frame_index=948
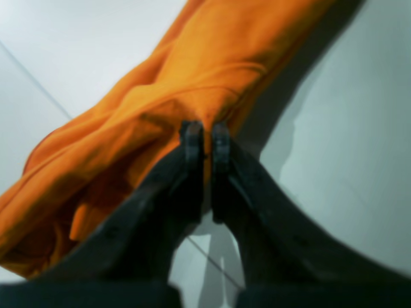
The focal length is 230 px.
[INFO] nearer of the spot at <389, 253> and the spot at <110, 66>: spot at <389, 253>
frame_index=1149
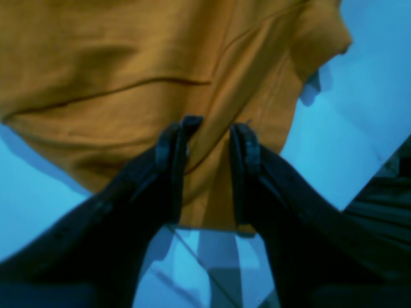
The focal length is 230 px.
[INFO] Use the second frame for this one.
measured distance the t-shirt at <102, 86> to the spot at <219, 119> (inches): 2
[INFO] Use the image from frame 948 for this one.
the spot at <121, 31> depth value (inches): 8
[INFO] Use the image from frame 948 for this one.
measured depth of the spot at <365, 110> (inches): 7
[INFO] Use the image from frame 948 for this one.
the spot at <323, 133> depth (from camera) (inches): 7
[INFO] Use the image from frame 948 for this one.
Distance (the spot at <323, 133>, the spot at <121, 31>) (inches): 8
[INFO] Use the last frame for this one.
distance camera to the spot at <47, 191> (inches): 4
